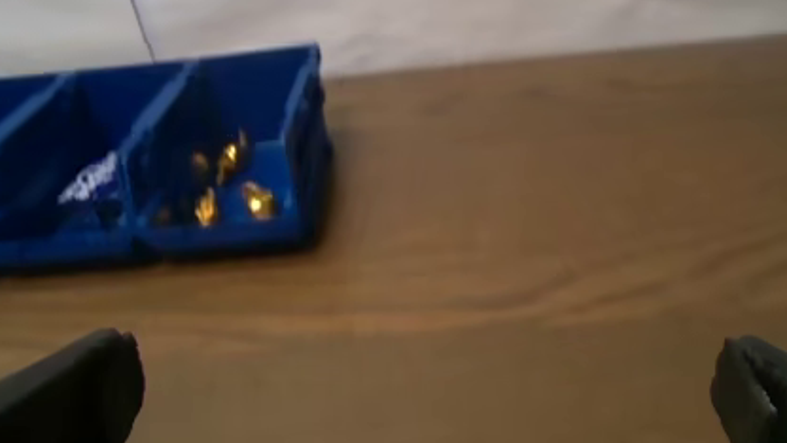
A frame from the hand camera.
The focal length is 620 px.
[request] Looking down the gripper's axis, how far ahead of the tips is the small gold foil-wrapped candy at x=258, y=197?
[reply] The small gold foil-wrapped candy at x=258, y=197: 28.1cm.
[request] State the distance between the gripper fingertips and the blue tray at x=10, y=133.
[reply] The fingertips are 40.9cm from the blue tray at x=10, y=133.
[request] Give the lateral move that would center the gripper on the small gold foil-wrapped candy at x=258, y=197.
[reply] 12.5cm left or so.
